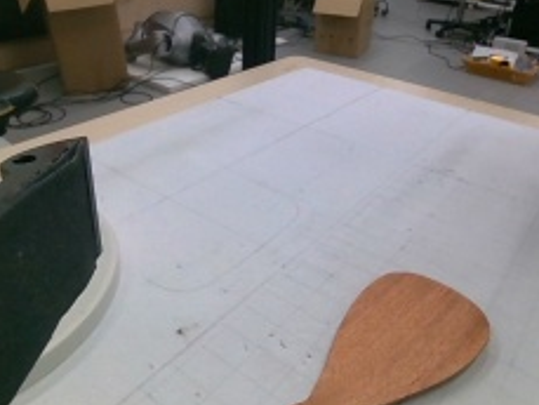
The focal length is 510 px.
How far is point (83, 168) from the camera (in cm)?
8.8
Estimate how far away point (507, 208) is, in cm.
44.2
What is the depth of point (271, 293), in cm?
32.7
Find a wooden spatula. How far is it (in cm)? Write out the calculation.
Location: (413, 337)
Edge pixels: (338, 332), (428, 387)
Span in pixels = sqrt((428 - 338)**2 + (387 - 332)**2) = 105 px
Physical span ~ 5.6 cm
Distance from the camera = focal length * physical span / span in pixels = 510 * 5.6 / 105 = 27.2 cm
